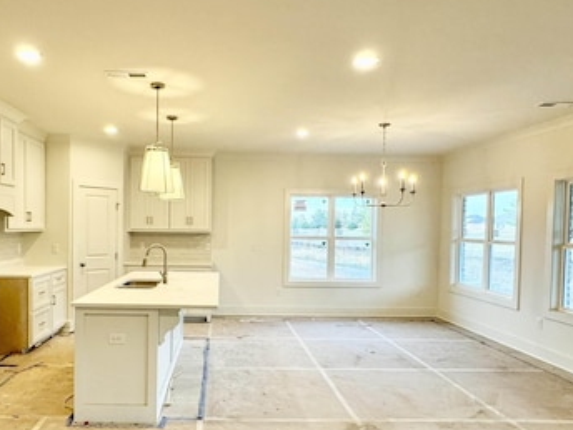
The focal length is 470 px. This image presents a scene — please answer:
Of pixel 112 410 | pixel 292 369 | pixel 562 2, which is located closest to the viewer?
pixel 562 2

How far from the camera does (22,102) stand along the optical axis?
13.9 ft

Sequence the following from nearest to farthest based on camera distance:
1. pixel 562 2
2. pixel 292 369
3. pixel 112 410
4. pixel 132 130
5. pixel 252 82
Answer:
pixel 562 2, pixel 112 410, pixel 252 82, pixel 292 369, pixel 132 130

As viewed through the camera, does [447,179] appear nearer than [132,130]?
No

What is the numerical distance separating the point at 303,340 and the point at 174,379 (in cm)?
207

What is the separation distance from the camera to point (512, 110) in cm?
487

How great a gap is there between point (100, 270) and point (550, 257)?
5.30 meters

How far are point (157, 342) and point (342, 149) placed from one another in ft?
15.0

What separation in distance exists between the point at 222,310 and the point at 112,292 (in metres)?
3.78

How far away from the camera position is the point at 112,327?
3.09m

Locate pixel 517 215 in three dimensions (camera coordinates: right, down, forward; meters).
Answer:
(2.59, 0.03, 5.84)

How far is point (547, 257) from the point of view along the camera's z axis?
536 centimetres

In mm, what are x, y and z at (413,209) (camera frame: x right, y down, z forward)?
(1893, -64, 7623)

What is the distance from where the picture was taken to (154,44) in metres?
2.90

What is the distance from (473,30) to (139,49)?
1.99 m

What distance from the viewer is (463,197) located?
7.26m

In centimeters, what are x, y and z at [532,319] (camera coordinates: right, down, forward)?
(265, 117, 556)

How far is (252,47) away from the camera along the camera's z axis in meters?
3.02

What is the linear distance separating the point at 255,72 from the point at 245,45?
51 centimetres

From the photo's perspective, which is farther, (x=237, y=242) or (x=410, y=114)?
(x=237, y=242)

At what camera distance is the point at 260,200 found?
728 cm

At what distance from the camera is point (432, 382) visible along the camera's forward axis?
172 inches

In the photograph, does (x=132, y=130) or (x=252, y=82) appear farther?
(x=132, y=130)
